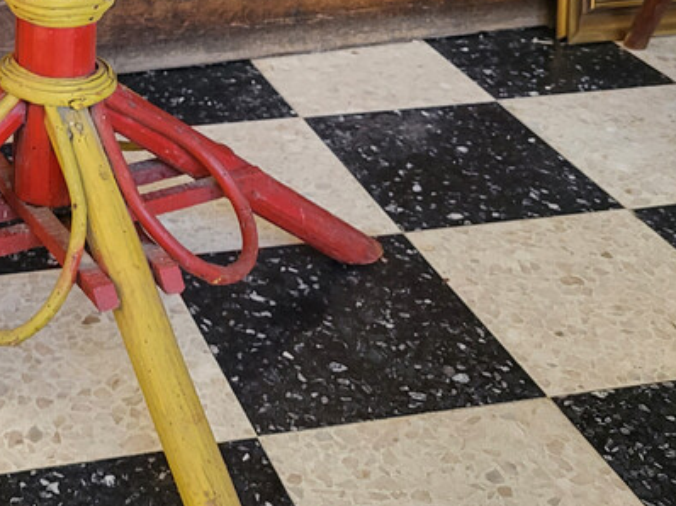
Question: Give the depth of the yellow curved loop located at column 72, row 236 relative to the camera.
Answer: 4.4 feet

